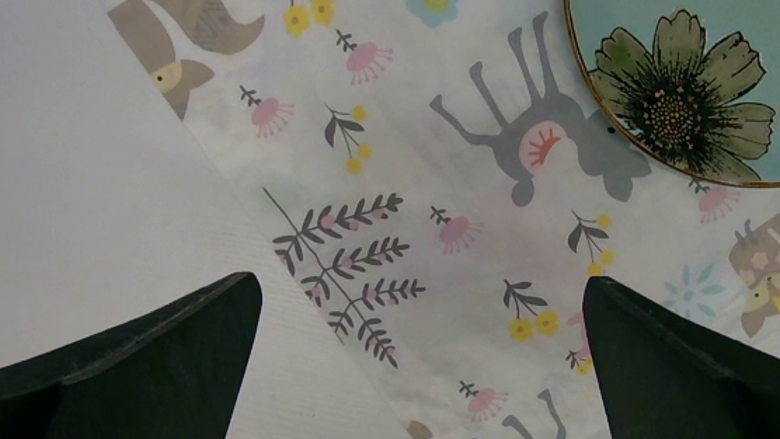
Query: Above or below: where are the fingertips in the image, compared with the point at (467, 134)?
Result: below
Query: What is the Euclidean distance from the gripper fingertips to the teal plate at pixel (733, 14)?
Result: 22.0 centimeters
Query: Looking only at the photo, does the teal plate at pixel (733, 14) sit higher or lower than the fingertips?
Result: higher
